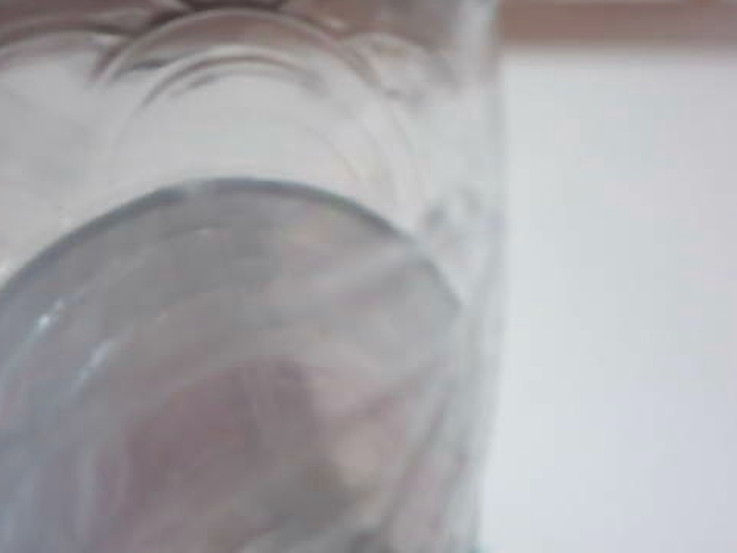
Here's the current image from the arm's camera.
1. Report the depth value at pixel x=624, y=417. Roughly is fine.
It's 0.24 meters away.
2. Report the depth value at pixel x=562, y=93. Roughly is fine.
It's 0.41 meters away.
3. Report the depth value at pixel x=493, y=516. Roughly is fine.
It's 0.22 meters away.
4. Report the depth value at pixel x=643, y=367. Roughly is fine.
It's 0.26 meters away.
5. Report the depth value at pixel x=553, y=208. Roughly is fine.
It's 0.33 meters away.
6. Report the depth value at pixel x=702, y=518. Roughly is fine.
It's 0.22 meters away.
